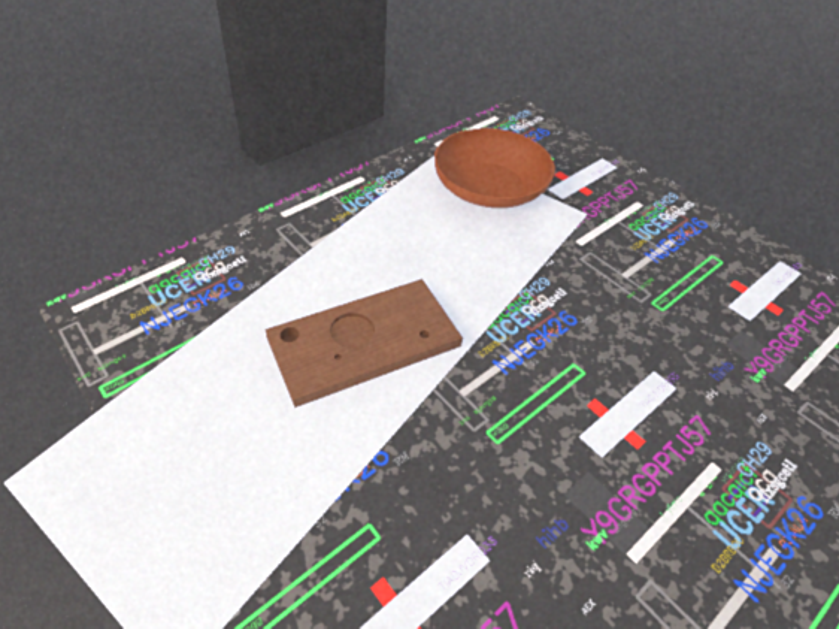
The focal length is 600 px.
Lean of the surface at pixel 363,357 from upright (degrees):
90
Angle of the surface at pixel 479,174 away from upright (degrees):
90
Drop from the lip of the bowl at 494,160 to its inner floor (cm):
3.4
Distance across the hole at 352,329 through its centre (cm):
4.3
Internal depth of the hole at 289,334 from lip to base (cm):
1.2
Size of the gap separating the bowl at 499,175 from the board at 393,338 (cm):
12.9
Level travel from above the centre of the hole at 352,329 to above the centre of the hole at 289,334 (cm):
6.0
